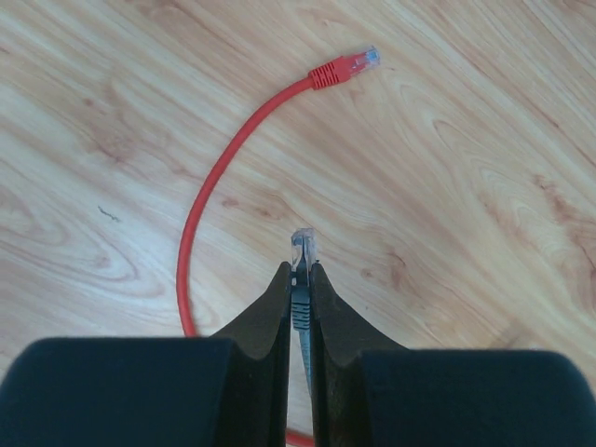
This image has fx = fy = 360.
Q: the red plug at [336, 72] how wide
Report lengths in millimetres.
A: 13 mm
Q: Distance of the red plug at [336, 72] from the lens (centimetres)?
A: 21.4 cm
